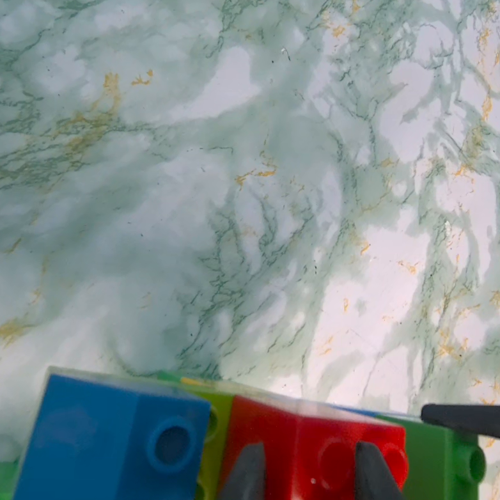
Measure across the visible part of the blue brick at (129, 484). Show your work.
Real size ≈ 3.7 cm
Endpoints: (21, 462), (193, 498)
Size in the image = √((193 - 21)² + (498 - 462)²) = 176 px
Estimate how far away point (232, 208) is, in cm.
23.7
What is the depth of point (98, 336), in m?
0.192
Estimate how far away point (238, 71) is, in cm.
25.4
